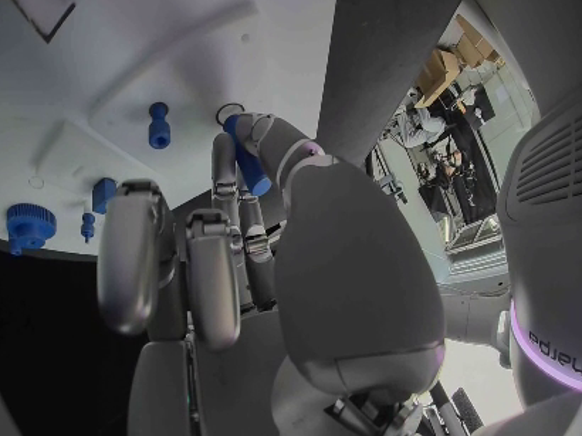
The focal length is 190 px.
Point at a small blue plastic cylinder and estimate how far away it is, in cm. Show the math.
Pixel: (159, 129)
Endpoints: (160, 102), (160, 148)
Apparent size = 148 − 102 = 46 px
Real size ≈ 2.2 cm
Distance from the camera = focal length × real size / apparent size = 190 × 2.2 / 46 = 9.1 cm
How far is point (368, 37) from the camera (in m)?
0.130
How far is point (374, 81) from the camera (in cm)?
18.8
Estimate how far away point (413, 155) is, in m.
2.661
